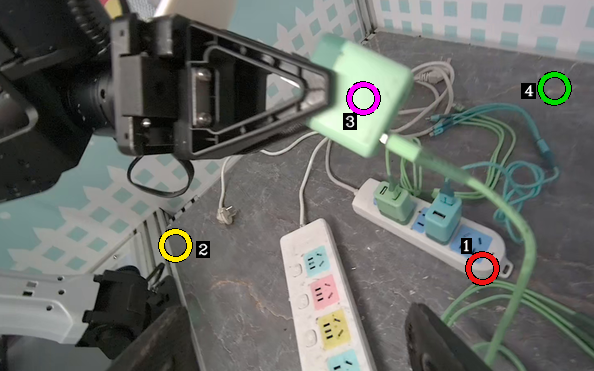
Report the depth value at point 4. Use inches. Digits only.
15.9
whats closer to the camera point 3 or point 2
point 3
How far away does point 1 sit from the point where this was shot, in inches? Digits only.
12.0
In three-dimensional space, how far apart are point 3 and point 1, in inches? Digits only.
11.0
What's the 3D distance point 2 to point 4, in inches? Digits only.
28.2
